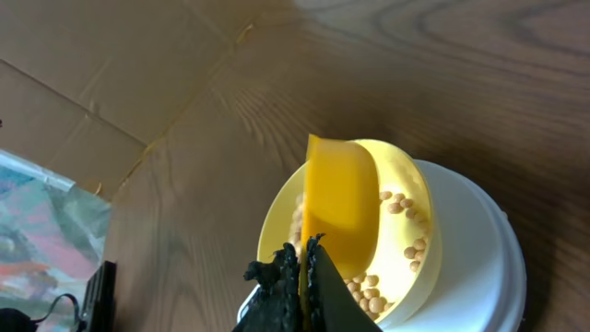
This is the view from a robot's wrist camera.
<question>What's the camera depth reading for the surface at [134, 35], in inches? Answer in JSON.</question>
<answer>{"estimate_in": 29.9}</answer>
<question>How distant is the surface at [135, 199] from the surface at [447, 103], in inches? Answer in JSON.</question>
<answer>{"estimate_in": 27.9}</answer>
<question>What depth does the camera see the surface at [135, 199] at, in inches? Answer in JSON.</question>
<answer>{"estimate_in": 28.7}</answer>
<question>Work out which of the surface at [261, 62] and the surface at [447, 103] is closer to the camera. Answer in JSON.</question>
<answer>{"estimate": "surface at [447, 103]"}</answer>
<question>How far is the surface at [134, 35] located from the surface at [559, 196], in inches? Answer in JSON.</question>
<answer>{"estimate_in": 34.7}</answer>
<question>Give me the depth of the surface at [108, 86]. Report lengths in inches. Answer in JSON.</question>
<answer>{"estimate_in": 30.9}</answer>
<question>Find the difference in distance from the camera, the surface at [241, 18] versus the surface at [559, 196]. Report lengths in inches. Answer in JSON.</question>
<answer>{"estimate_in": 25.8}</answer>
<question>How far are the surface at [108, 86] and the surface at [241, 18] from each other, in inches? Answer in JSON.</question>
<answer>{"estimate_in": 15.9}</answer>
